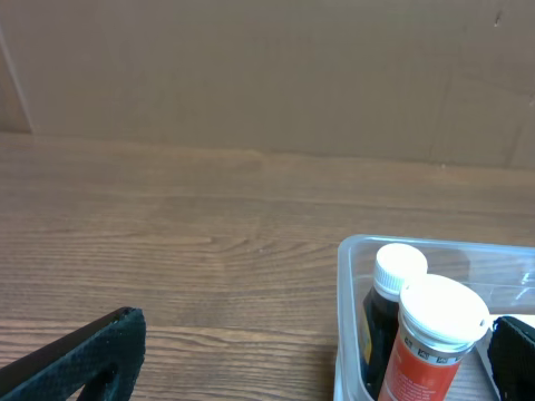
Operator: how far forward must the claw go to be level with the dark bottle at column 400, row 261
Robot: The dark bottle at column 400, row 261 lies ahead of the gripper tips, along the gripper axis, by 9.9 cm.
Operator: Should the hand be moved left or right to match up with the dark bottle at column 400, row 261?
Robot: To bring the tool in line with the dark bottle at column 400, row 261, nudge it right.
